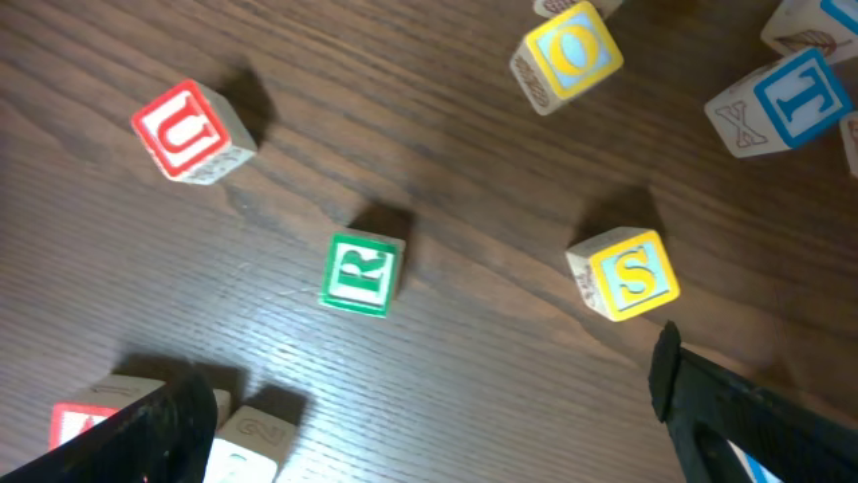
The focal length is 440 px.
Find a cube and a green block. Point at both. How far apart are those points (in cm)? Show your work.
Cube: at (567, 55), depth ~ 16.8 cm
Green block: at (365, 254), depth ~ 17.4 cm
Difference in the image plane ~ 11.1 cm
Depth difference = 17.4 - 16.8 = 0.6 cm
Straight-line distance = sqrt(difference in the image plane**2 + depth difference**2) = sqrt(11.1**2 + 0.6**2) = 11.1 cm
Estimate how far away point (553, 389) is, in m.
0.208
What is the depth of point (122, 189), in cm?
20.2
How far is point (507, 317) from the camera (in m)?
0.206
